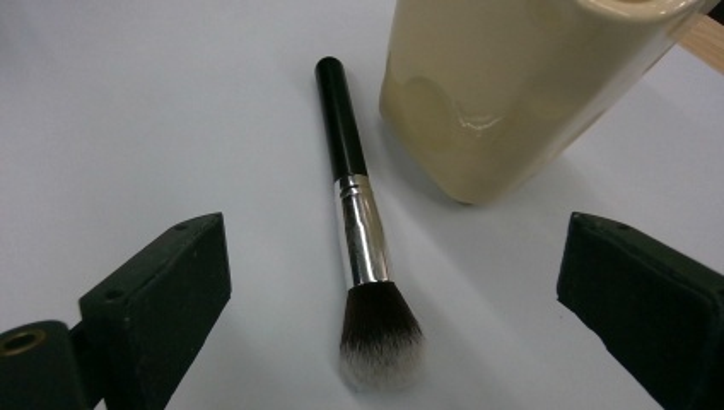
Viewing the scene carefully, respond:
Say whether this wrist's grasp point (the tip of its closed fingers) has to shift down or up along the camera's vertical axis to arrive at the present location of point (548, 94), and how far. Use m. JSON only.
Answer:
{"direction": "up", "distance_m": 0.039}

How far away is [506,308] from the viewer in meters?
0.164

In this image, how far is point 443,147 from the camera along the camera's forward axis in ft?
0.524

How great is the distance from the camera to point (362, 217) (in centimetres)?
15.9

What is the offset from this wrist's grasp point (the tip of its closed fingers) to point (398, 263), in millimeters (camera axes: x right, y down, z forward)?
(8, 20, 56)

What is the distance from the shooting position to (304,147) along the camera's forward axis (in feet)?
0.626

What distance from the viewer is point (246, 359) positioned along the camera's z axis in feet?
0.477

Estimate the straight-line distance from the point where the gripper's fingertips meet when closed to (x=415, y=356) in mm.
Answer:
51

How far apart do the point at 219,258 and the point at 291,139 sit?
0.375 feet

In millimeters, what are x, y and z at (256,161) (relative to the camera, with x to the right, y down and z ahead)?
(-52, -21, 185)

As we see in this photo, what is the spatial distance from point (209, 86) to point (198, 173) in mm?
55

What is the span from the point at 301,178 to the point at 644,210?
0.588 feet

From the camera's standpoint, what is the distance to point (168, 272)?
0.224 ft

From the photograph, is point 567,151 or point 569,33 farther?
point 567,151

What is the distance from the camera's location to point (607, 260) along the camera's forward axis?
3.10 inches

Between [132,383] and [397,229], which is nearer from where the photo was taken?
[132,383]

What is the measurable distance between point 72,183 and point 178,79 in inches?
2.95

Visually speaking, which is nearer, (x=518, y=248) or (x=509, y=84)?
(x=509, y=84)

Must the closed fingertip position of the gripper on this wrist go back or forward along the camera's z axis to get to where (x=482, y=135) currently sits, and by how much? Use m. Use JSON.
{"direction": "forward", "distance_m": 0.024}

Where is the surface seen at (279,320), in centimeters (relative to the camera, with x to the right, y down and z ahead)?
(-3.4, 4.8, 15.3)

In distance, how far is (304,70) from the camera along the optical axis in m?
0.214

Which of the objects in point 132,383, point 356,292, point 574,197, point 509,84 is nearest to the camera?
point 132,383

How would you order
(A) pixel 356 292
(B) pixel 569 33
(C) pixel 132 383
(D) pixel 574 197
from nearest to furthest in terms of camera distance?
1. (C) pixel 132 383
2. (B) pixel 569 33
3. (A) pixel 356 292
4. (D) pixel 574 197

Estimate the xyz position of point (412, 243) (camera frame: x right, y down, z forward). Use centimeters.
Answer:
(2.4, 1.8, 17.4)

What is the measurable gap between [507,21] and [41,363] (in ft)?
0.404

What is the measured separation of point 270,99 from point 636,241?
0.581ft

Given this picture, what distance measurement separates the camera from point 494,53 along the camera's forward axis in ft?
0.368
